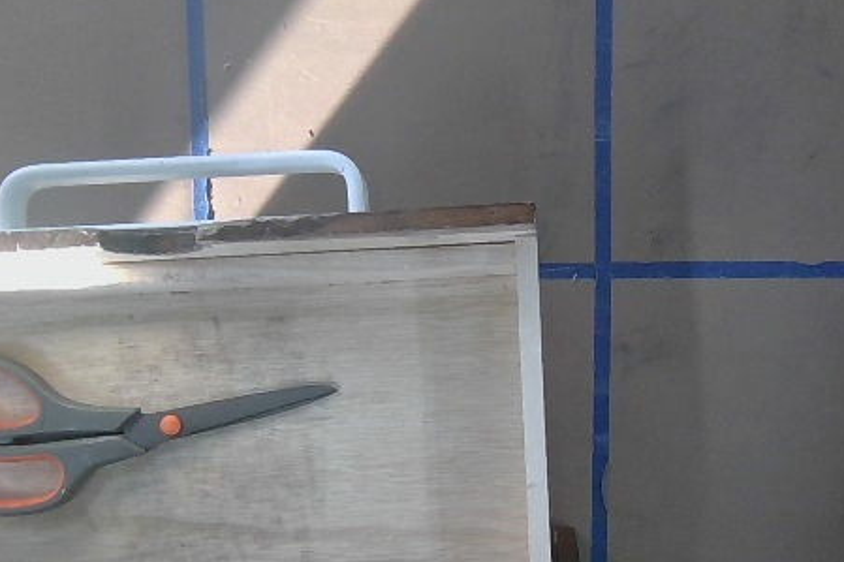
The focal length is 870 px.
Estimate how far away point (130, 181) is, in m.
0.392
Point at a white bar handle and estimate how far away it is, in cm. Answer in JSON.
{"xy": [25, 181], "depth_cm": 38.7}
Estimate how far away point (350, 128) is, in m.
0.521
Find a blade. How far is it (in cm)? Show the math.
Location: (205, 416)
Endpoints: (127, 436), (319, 383)
Size in pixels = √((319 - 127)² + (436 - 383)²) = 199 px
Actual size ≈ 9.5 cm
Depth = focal length · actual size / size in pixels = 870 · 9.5 / 199 = 41.5 cm
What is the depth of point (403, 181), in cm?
52.4
